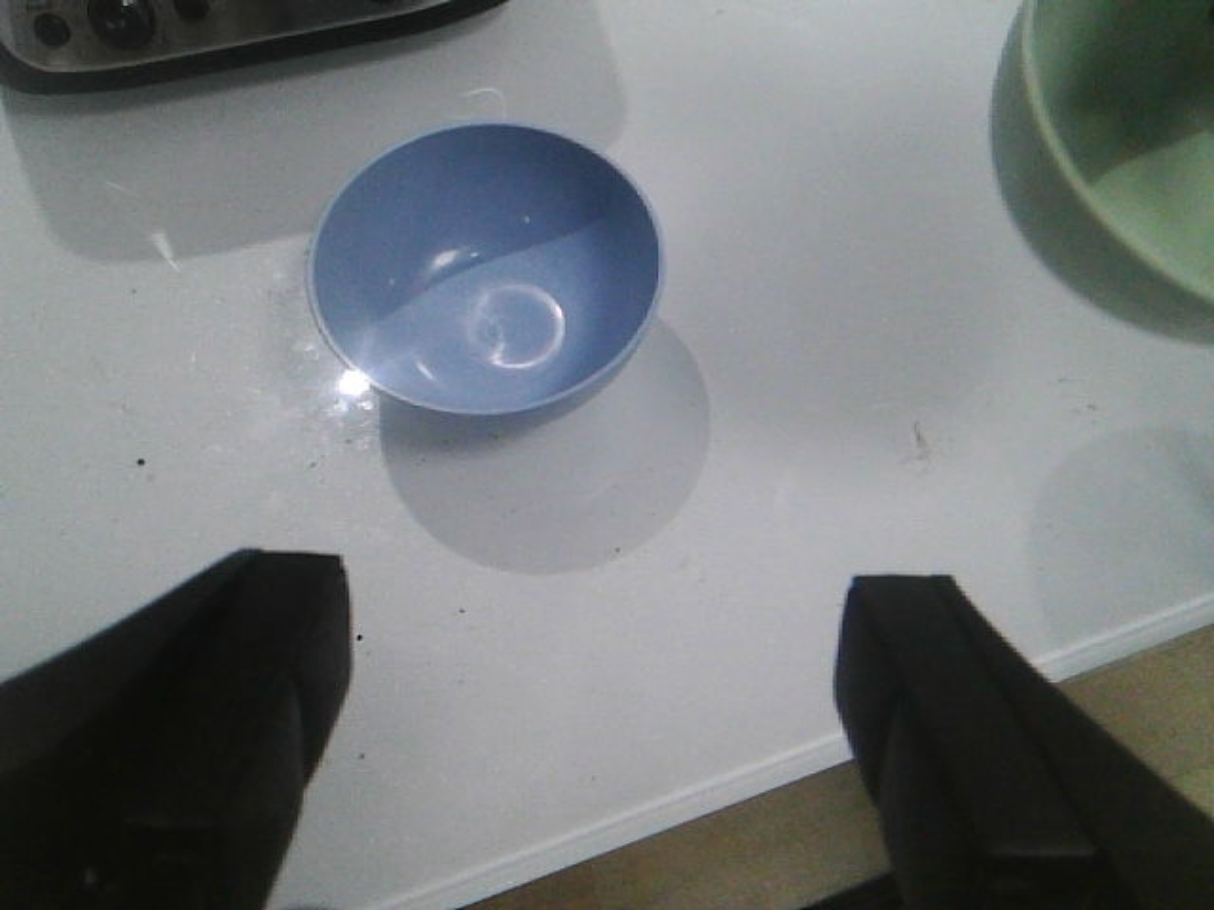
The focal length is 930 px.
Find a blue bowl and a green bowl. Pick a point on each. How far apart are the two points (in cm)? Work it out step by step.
Blue bowl: at (486, 264), depth ≈ 41.2 cm
Green bowl: at (1120, 71), depth ≈ 26.7 cm
Offset in the image plane ≈ 20.2 cm
Depth offset = 41.2 − 26.7 = 14.5 cm
Total distance = √(offset in the image plane² + depth offset²) = √(20.2² + 14.5²) = 24.9 cm
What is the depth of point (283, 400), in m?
0.388
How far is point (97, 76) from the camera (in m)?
0.432
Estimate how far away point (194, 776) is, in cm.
7.5
